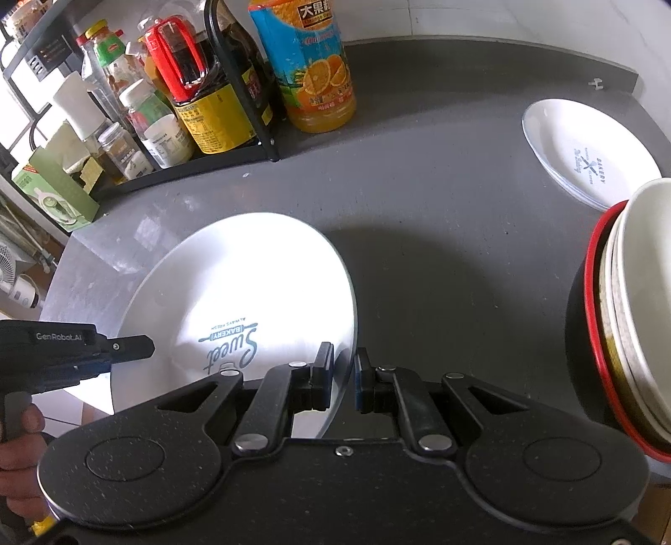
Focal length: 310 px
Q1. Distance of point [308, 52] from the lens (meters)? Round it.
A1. 0.25 metres

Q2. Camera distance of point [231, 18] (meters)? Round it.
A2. 0.24 metres

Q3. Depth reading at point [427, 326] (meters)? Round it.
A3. 0.22 metres

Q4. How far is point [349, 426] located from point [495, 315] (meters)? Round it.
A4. 0.13 metres

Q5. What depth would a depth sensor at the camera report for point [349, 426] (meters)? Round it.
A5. 0.19 metres

